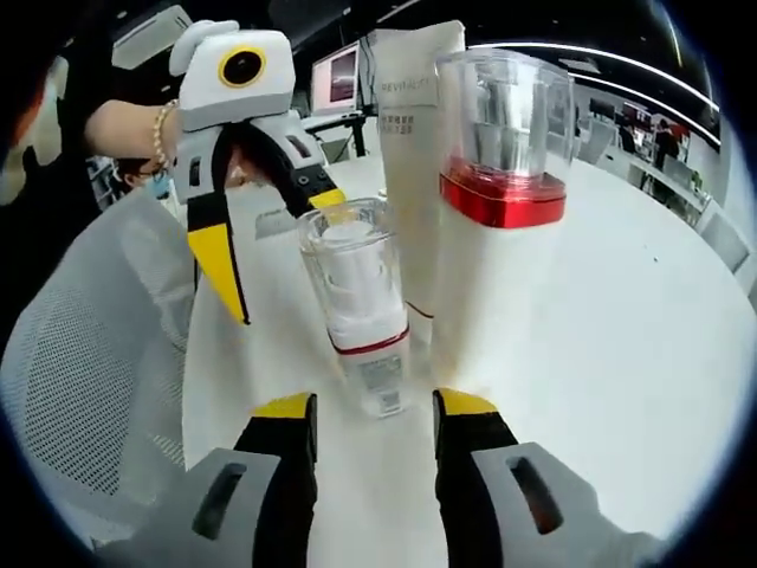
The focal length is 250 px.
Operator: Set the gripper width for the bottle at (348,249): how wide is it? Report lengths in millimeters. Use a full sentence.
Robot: The width of the bottle at (348,249) is 25mm.
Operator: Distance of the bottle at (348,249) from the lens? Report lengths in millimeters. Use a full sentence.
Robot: The bottle at (348,249) is at a depth of 63mm.
